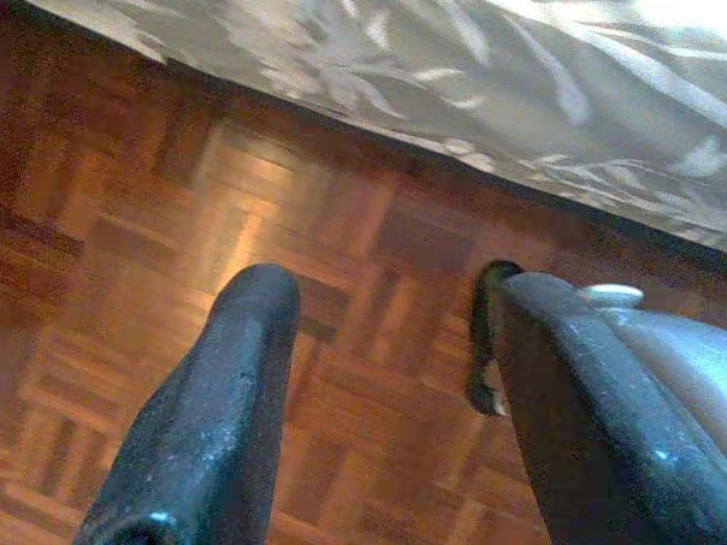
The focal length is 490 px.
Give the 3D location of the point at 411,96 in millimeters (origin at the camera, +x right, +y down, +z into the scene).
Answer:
(35, -130, 357)

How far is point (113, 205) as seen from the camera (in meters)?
0.655

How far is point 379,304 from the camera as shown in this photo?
2.180ft

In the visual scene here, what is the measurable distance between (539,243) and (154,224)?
0.524 meters

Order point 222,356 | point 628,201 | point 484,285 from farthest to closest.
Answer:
point 484,285 → point 628,201 → point 222,356

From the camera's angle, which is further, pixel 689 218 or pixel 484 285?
pixel 484 285

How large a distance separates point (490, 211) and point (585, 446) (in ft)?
2.002

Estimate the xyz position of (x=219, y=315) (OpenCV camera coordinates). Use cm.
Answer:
(-2.4, 0.7, 7.8)

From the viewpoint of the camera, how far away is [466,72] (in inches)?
11.86

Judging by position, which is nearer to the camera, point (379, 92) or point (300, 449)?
point (379, 92)

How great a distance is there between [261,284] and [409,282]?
1.886 feet

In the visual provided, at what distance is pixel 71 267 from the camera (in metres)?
0.671

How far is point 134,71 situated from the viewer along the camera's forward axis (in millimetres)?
630

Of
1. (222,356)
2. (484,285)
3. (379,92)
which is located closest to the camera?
(222,356)

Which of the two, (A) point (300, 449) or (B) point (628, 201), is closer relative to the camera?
(B) point (628, 201)

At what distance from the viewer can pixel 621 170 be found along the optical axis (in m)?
0.360

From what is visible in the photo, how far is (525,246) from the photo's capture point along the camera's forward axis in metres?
0.655

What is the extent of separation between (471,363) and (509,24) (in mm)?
494

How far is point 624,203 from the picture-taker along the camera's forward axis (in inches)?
16.72

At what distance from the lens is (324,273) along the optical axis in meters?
0.659

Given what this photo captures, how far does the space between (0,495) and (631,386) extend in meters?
0.938

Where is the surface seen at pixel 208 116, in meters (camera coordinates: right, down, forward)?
(-0.207, -0.208, 0.638)

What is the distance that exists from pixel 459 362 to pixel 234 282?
610 mm
